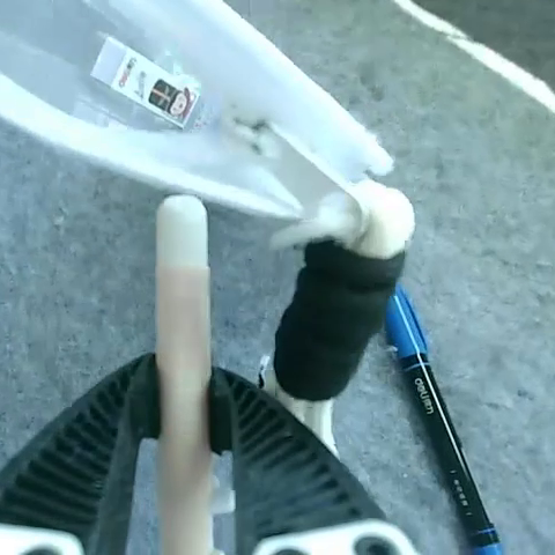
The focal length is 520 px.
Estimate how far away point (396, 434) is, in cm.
21.3
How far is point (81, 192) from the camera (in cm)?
27.5
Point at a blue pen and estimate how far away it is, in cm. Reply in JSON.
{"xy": [433, 417], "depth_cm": 20.9}
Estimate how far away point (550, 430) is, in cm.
21.4
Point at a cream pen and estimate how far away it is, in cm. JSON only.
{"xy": [180, 301], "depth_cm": 12.3}
